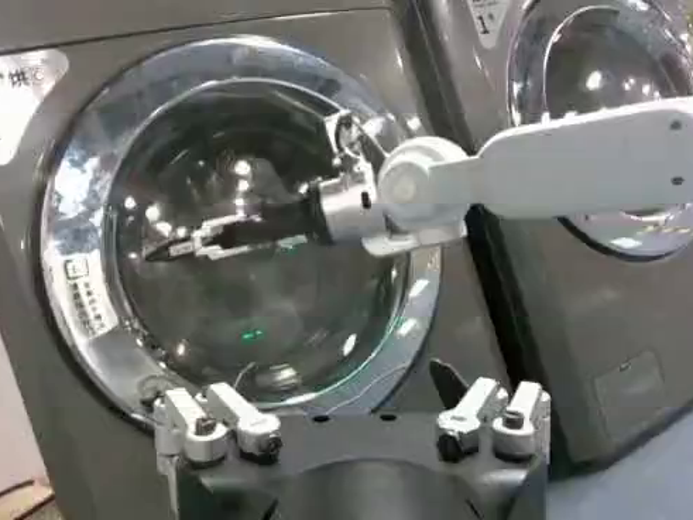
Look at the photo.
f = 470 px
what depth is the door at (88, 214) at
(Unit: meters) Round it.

0.55

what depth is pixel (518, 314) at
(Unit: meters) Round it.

0.79

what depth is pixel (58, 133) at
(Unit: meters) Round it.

0.55

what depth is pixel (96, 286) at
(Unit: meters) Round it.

0.55

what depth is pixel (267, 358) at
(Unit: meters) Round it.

0.66

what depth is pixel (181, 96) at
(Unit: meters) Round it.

0.61

